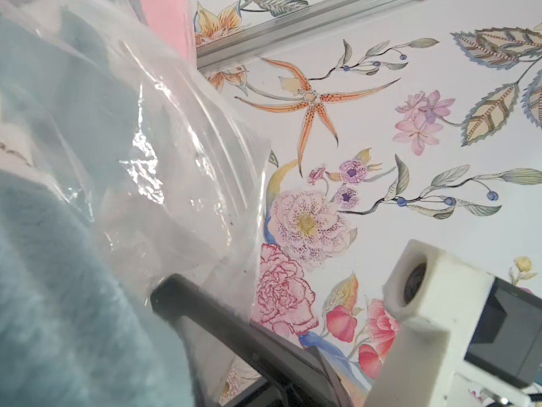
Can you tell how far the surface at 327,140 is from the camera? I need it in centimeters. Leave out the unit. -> 70.3
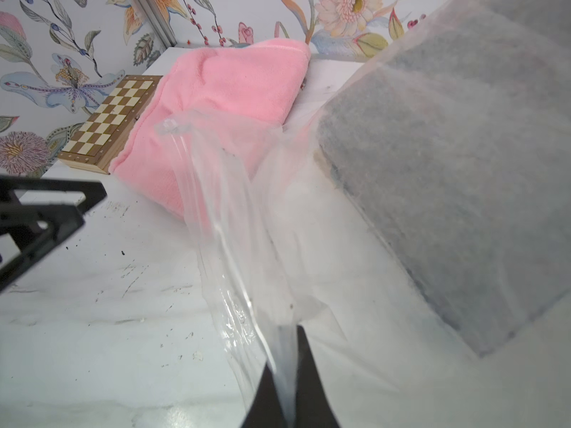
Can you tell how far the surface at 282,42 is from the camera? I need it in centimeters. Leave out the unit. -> 42.8
